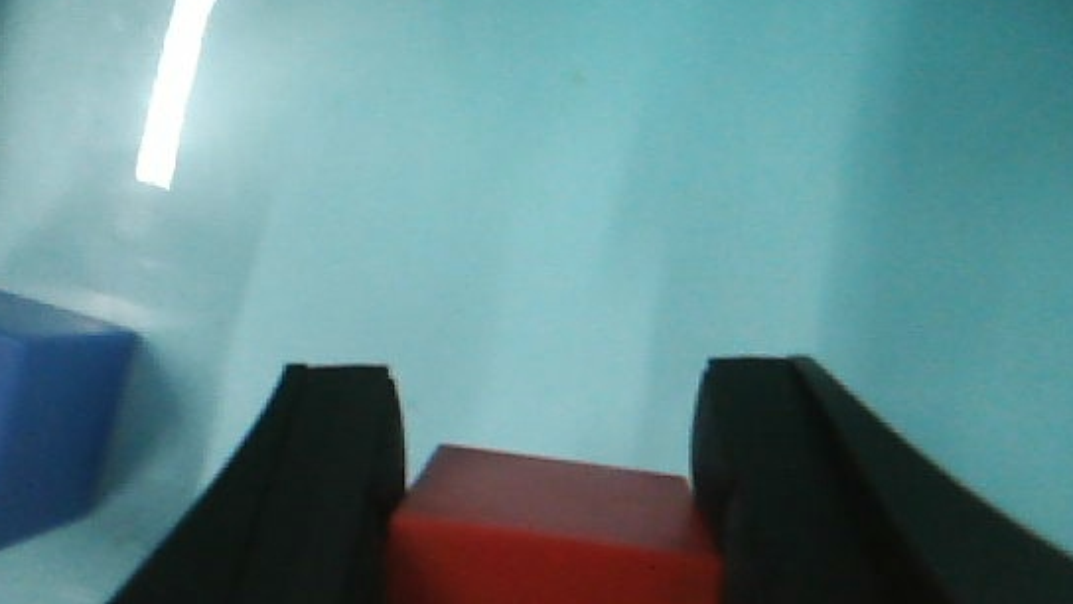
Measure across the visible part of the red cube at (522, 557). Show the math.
Actual size: about 2.9 cm
Opposite edges: (387, 557), (716, 557)
Size in the image = 716 - 387 = 329 px
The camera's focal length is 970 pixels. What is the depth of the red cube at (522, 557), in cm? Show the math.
Distance from the camera = focal length * actual size / size in the image = 970 * 2.9 / 329 = 8.6 cm
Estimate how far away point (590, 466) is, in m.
0.11
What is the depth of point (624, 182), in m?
0.19
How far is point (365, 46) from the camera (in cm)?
19.8
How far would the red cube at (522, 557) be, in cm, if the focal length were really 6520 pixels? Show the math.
Distance from the camera = focal length * actual size / size in the image = 6520 * 2.9 / 329 = 57.5 cm
